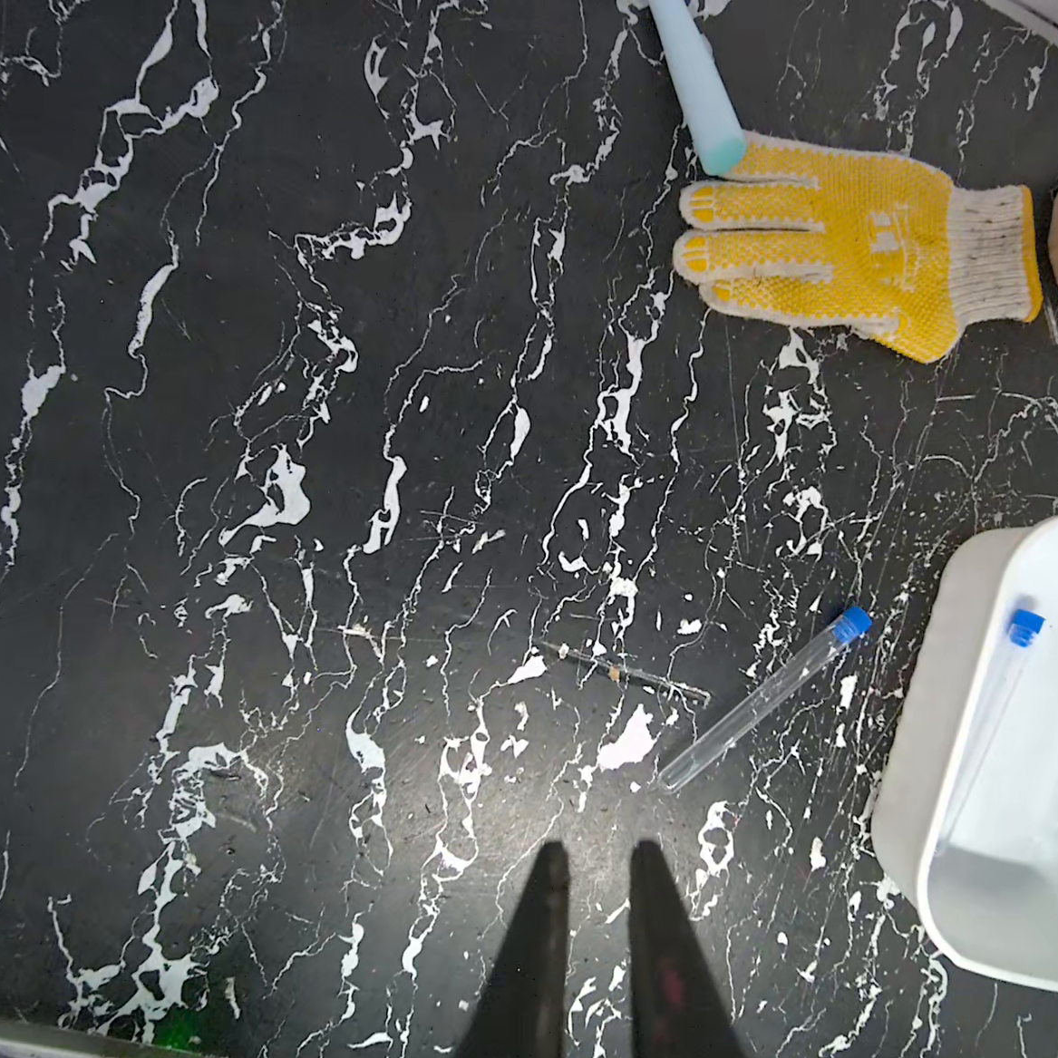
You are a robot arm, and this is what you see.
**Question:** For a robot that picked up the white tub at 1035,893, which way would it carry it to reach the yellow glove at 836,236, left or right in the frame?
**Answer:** Left.

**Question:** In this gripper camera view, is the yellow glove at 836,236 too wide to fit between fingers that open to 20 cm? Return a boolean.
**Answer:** False

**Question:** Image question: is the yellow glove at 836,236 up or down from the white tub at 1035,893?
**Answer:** Up.

